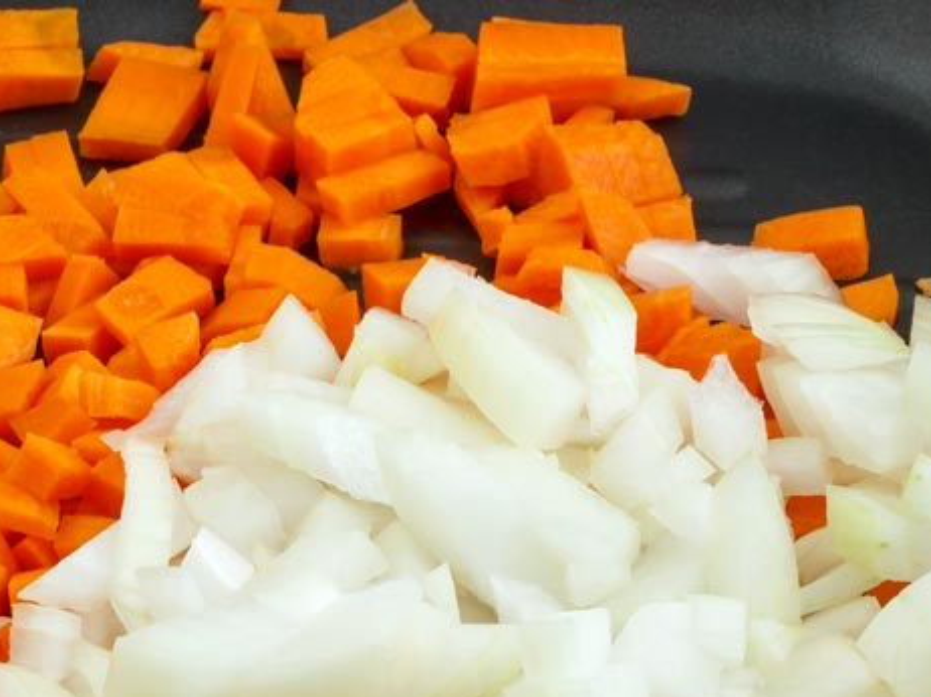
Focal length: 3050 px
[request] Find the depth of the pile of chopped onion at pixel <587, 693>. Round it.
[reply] Roughly 33 centimeters.
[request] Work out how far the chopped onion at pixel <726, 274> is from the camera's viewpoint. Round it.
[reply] Roughly 38 centimeters.
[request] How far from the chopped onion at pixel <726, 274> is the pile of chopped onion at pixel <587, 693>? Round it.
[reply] Roughly 8 centimeters.
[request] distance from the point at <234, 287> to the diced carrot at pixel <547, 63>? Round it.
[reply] Roughly 5 centimeters.
